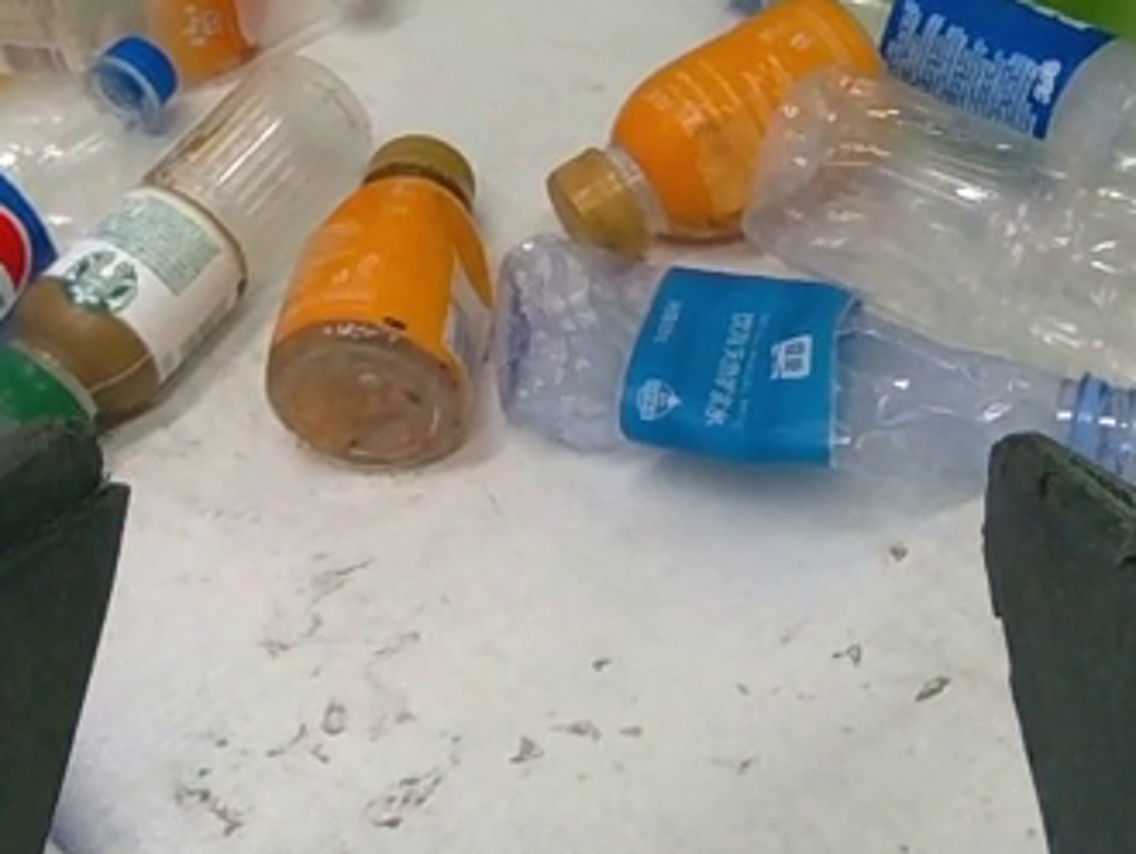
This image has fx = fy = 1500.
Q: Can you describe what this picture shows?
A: Several empty drink bottles, some clear and some with orange wrappers, lie on a scuffed white surface in front of two dark gripper fingers.
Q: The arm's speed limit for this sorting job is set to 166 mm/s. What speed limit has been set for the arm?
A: The arm's speed limit is 166 mm/s.
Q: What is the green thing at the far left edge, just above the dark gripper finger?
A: It looks like a green bottle cap.
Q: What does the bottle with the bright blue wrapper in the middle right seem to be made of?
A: It seems to be made of thin, clear plastic.
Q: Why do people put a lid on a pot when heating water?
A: A lid keeps the heat in, so the water boils sooner.
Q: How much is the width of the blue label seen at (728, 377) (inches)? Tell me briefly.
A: Edge to edge, the blue label seen at (728, 377) spans 2.4 inches.
